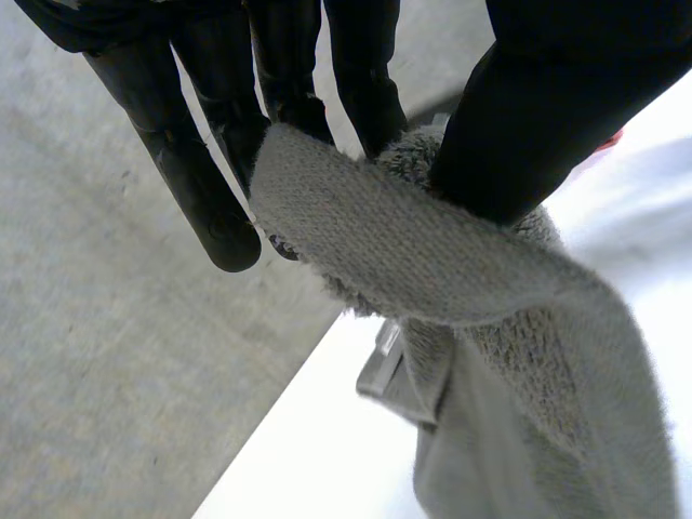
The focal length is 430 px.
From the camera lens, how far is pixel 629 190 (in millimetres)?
493

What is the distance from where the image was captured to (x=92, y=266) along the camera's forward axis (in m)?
0.607

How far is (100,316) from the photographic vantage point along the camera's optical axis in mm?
606

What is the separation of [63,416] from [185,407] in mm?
160

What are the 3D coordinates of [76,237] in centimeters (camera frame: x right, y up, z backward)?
(-38.6, 3.7, -60.0)

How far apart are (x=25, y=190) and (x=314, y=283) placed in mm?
458

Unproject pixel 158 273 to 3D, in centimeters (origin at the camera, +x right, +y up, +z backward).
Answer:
(-29.1, -1.5, -65.3)

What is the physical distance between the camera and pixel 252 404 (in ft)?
2.334

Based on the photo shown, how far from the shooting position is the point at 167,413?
2.101 feet

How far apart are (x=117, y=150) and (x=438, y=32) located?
807 mm

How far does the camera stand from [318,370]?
70.5 centimetres

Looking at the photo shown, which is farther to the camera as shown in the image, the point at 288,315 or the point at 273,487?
the point at 288,315

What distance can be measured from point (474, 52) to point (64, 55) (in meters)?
0.931

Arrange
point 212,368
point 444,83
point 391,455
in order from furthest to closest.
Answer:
1. point 444,83
2. point 212,368
3. point 391,455

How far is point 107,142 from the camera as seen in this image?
633mm

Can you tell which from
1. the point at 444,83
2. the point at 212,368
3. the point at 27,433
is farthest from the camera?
the point at 444,83

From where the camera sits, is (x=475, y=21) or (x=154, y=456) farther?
(x=475, y=21)

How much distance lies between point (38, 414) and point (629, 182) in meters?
0.806

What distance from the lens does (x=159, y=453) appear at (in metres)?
0.629

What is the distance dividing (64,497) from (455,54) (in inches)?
46.51

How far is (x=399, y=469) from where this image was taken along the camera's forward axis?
42.5cm

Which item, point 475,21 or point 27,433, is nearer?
point 27,433

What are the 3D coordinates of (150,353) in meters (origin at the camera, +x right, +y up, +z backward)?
(-0.296, -0.136, -0.637)
